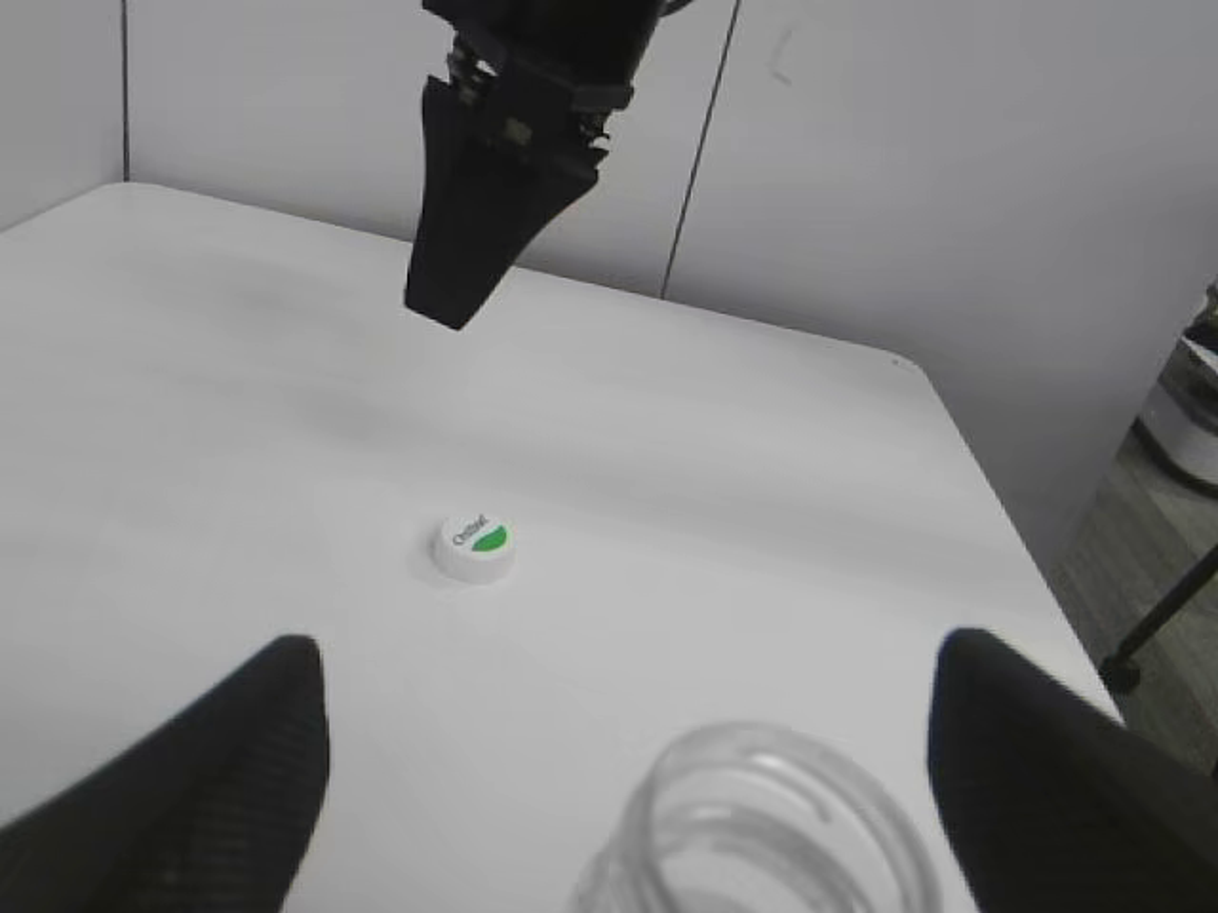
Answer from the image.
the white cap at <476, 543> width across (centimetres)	3.3
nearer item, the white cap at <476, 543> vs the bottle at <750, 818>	bottle
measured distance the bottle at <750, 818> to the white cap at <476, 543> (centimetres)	14.8
